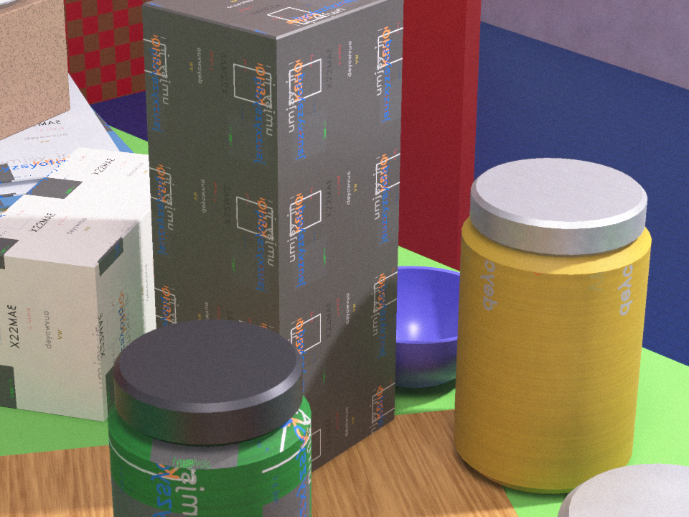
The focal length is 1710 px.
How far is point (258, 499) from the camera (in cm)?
52.4
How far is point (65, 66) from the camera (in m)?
0.985
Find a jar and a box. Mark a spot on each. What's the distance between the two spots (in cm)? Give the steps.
Jar: pixel (210, 424), depth ≈ 51.1 cm
Box: pixel (283, 187), depth ≈ 65.5 cm
Difference across the image ≈ 7.9 cm
Depth difference = 65.5 - 51.1 = 14.4 cm
Total distance = √(difference across the image² + depth difference²) = √(7.9² + 14.4²) = 16.4 cm
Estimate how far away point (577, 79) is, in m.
3.758
